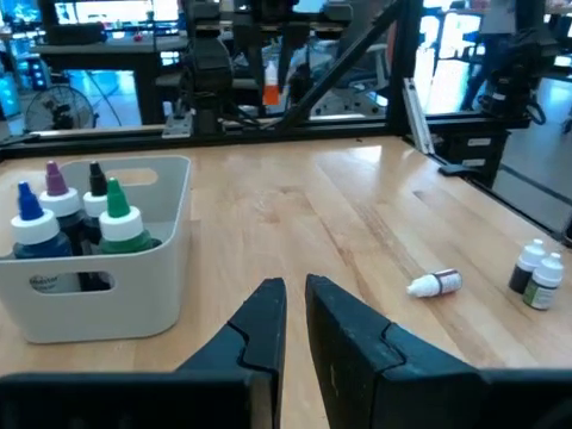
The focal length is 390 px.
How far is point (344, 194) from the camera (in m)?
0.514
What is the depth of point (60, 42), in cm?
112.6
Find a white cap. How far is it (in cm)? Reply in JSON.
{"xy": [33, 231], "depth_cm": 25.3}
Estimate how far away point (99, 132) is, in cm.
75.7
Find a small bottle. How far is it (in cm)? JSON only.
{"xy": [545, 281], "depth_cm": 29.9}
